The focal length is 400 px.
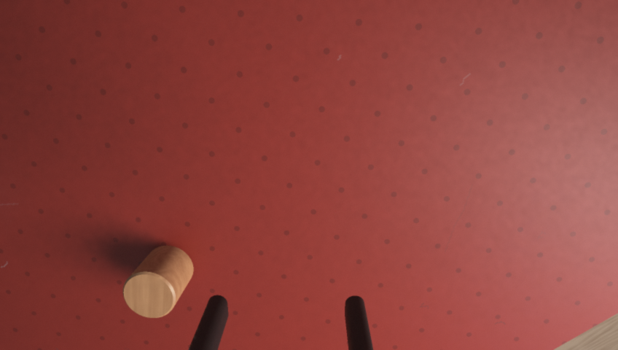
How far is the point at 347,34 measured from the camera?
0.206 m

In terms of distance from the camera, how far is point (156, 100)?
221mm

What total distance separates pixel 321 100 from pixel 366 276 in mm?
113

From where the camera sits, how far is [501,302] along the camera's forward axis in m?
0.249

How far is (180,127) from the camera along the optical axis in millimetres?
225

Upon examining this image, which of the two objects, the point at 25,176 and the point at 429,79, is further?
the point at 25,176

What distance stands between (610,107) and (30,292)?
1.203ft

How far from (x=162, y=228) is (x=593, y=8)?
262mm

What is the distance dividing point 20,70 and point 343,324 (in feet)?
0.795

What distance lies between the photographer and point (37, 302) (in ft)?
0.873

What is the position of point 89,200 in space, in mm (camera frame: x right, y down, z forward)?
(-133, 16, 242)

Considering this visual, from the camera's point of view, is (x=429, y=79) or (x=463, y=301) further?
(x=463, y=301)

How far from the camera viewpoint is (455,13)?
20.0 centimetres

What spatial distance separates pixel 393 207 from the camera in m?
0.233

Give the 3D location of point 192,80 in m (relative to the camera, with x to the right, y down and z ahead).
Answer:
(-0.064, -0.051, 0.217)

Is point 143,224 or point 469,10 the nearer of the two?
point 469,10

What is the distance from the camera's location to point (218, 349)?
0.888 ft
